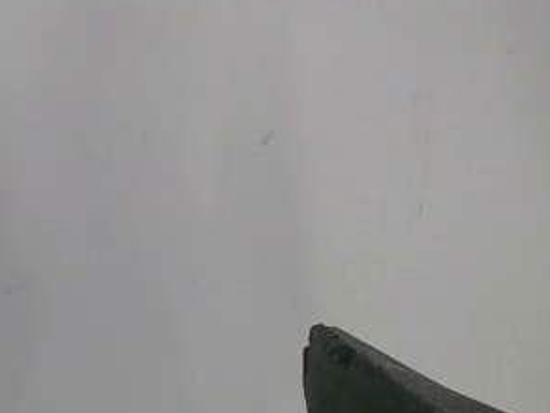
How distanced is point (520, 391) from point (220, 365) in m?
0.094

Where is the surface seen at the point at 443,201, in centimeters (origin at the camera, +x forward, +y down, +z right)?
(31.9, -0.1, 5.9)

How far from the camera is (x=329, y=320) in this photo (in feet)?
0.908

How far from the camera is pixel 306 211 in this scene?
11.94 inches

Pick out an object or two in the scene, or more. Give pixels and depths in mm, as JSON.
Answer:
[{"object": "bare white desk", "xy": [214, 81], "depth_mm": 335}]

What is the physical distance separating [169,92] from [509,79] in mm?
142

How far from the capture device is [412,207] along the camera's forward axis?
0.314 m

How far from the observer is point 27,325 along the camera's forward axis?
25.0 centimetres

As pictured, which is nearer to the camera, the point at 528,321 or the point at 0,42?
the point at 528,321

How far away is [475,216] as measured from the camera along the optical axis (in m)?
0.318

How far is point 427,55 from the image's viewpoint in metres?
0.369

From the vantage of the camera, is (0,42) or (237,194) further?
(0,42)

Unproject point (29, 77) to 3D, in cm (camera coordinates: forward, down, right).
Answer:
(31.6, -5.3, -9.9)

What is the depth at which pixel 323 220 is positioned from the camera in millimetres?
302

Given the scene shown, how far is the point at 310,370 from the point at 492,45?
26.2cm

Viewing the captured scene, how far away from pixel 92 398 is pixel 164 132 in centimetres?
11.4

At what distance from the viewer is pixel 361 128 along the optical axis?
0.334 meters

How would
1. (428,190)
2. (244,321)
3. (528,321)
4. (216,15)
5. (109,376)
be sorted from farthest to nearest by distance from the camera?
1. (216,15)
2. (428,190)
3. (528,321)
4. (244,321)
5. (109,376)
